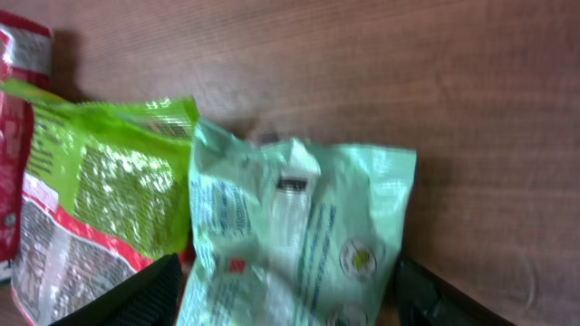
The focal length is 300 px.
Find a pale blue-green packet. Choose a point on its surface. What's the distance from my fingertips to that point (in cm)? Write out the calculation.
Where the fingertips would meet: pixel (286, 269), depth ≈ 9.5 cm
Pale blue-green packet: pixel (299, 203), depth ≈ 9.5 cm
Ahead = object depth - fingertip depth = 9.5 - 9.5 = 0.0 cm
Right of the fingertips ≈ 0.4 cm
Down from the fingertips ≈ -2.2 cm
Distance = sqrt(ahead^2 + right^2 + down^2) = sqrt(0.0^2 + 0.4^2 + (-2.2)^2) = 2.2 cm
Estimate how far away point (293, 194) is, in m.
0.097
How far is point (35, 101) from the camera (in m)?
0.163
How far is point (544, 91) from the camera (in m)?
0.089
